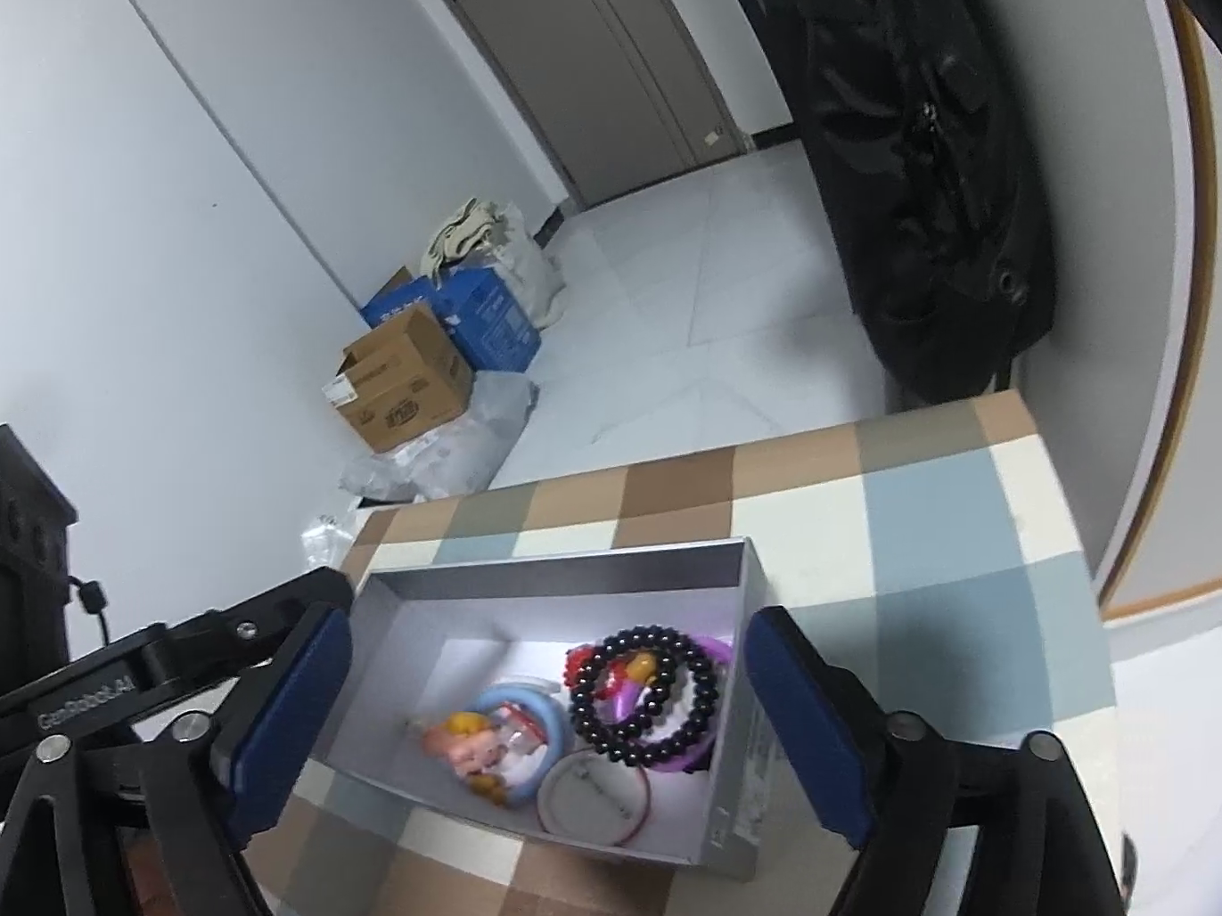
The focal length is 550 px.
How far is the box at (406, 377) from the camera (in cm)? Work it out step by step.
Actual size: about 29.1 cm
Edges: (345, 419), (453, 347)
Apparent size = sqrt((453 - 345)^2 + (419 - 347)^2) = 130 px
Depth = focal length * actual size / apparent size = 550 * 29.1 / 130 = 123.1 cm
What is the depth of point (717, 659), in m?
0.182
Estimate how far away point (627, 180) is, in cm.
223.8
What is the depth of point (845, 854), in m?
0.117
